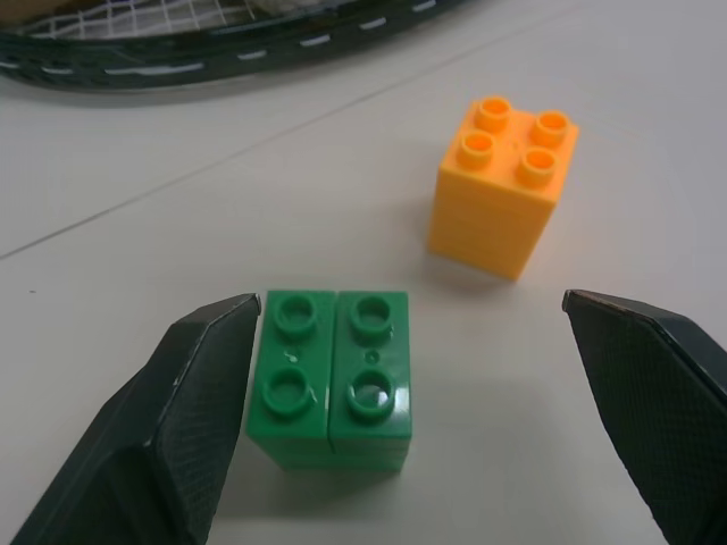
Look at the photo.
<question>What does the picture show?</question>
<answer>A robot gripper's two dark fingers are over a pale surface with a green block and an orange block on it, and part of a dark-rimmed object is visible at the top.</answer>
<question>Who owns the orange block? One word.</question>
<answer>Unknown</answer>
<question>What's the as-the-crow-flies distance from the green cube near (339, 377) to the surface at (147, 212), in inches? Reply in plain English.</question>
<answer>Around 4.2 inches.</answer>
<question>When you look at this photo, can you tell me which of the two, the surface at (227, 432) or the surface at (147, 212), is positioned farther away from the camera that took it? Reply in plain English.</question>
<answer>The surface at (147, 212), I'd say.</answer>
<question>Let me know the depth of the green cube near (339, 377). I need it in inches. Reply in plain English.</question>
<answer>Approximately 3.5 inches.</answer>
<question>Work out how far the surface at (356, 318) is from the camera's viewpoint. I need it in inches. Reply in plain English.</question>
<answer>About 3.6 inches from the camera.</answer>
